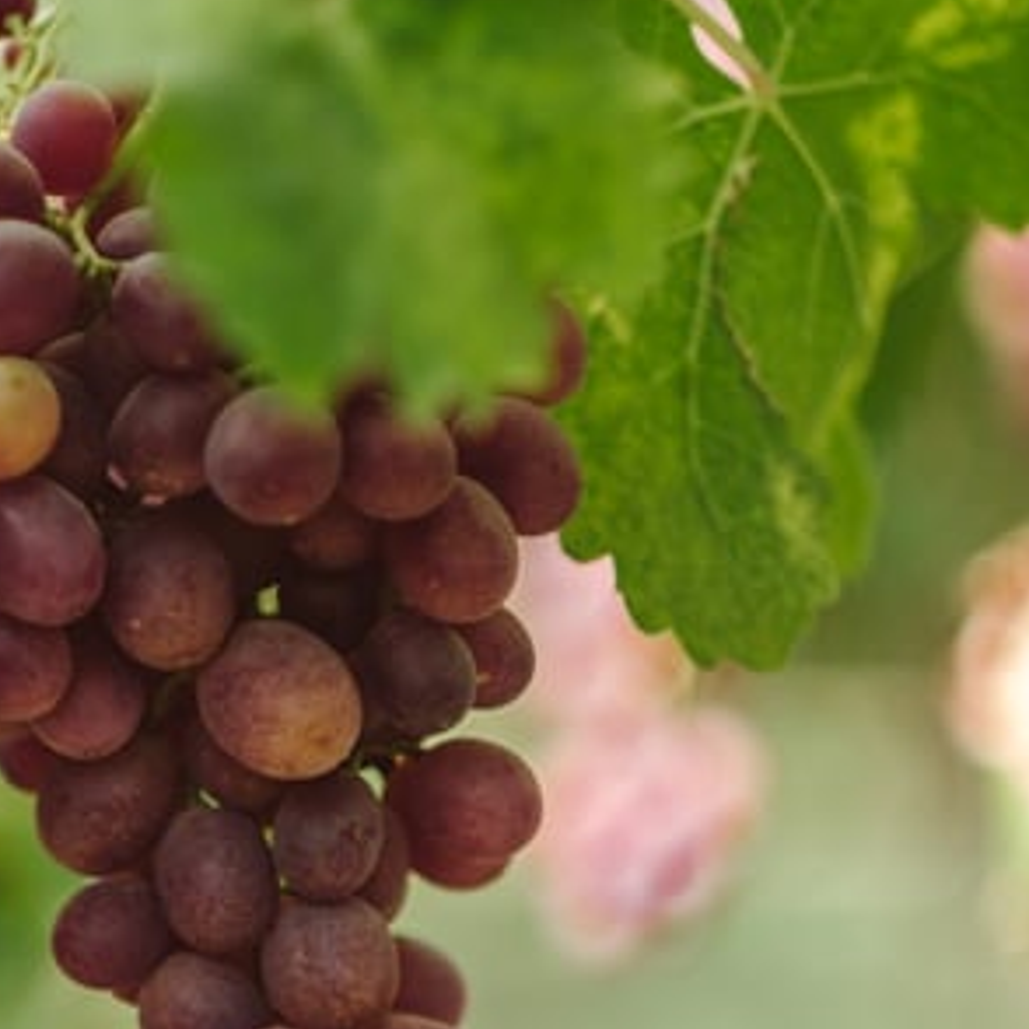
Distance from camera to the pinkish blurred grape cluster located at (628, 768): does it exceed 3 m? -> no
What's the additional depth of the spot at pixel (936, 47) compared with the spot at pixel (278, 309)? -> 0.174 m
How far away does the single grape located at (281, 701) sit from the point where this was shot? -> 0.555 m
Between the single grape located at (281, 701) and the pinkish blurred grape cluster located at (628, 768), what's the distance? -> 0.592 m
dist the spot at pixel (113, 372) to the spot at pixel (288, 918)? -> 0.080 m
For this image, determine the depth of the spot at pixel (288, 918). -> 0.574 m
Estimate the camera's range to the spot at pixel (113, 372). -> 0.563 m
